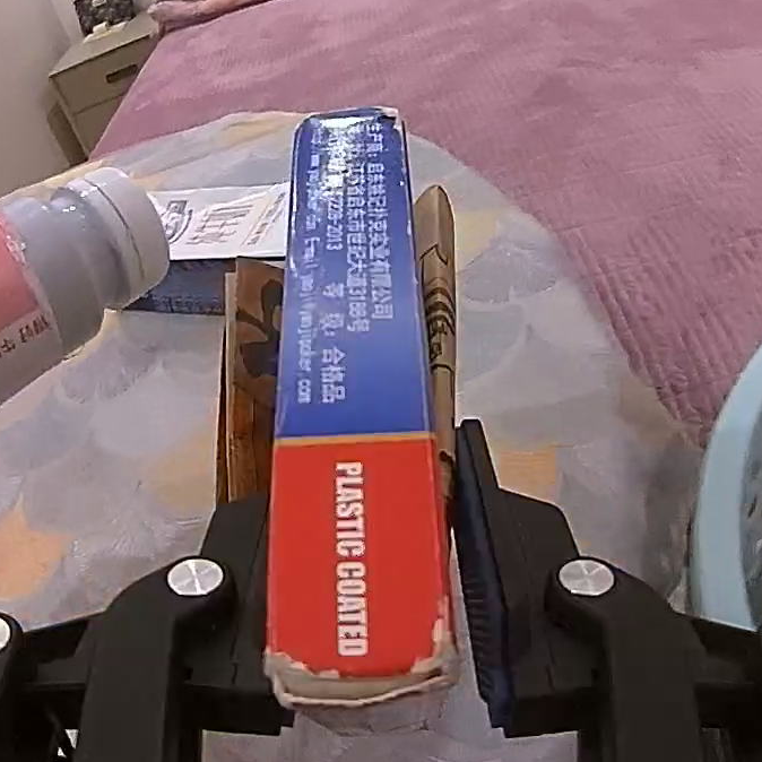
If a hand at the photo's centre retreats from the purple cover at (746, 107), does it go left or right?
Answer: left
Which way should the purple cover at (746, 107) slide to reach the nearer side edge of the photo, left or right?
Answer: right
